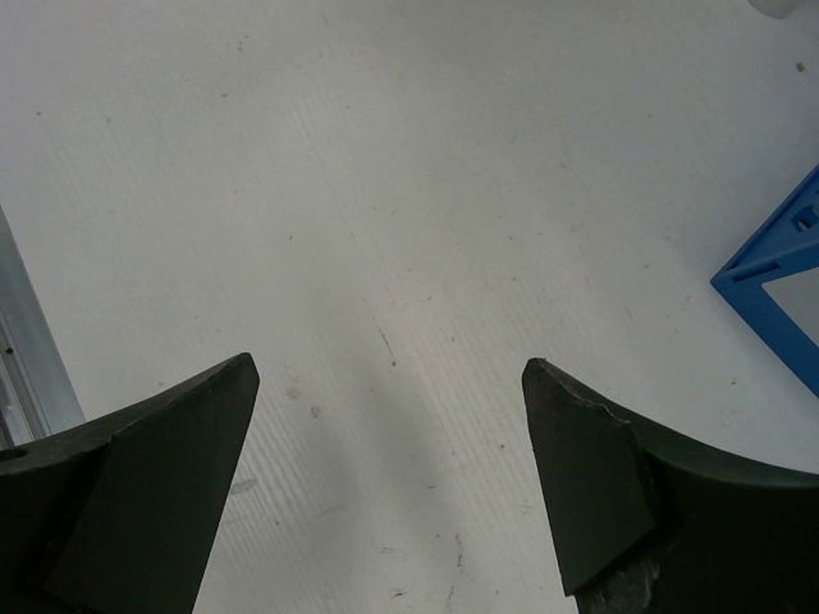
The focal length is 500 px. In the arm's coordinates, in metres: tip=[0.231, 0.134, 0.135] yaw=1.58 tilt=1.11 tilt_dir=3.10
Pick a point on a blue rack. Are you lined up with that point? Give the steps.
Blue rack: at (783, 248)
Where the gripper would land, going straight down: (375, 394)
Error right in the picture ≈ 0.208 m
Error up in the picture ≈ 0.074 m
Picture right, in the arm's axes = (cos(yaw), sin(yaw)) = (cos(1.58), sin(1.58)) = (-0.009, 1.000)
Picture up, in the arm's axes = (-sin(yaw), cos(yaw)) = (-1.000, -0.009)
Move = error right · picture right + error up · picture up = 0.208 · (-0.009, 1.000) + 0.074 · (-1.000, -0.009) = (-0.076, 0.207) m
Target = tip + move = (0.231, 0.134) + (-0.076, 0.207) = (0.155, 0.341) m
Distance to move = √((-0.076)² + 0.207²) = 0.221 m
Lined up (within 0.02 m)? 0.221 ≥ 0.02, so no
